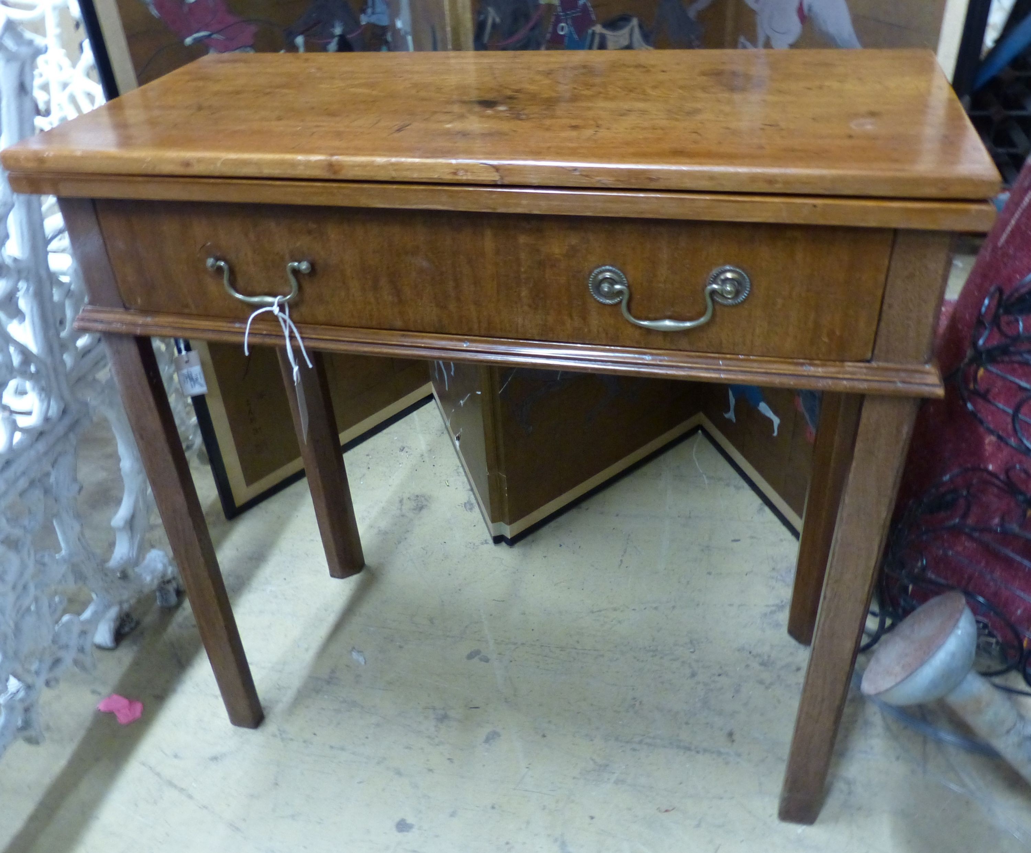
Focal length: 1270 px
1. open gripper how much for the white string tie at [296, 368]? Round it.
5 cm
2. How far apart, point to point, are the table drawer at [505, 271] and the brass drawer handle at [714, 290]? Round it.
17 cm
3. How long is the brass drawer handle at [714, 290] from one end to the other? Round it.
12 cm
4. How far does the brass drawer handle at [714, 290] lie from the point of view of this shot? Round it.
98 cm
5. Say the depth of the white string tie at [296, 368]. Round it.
115 cm
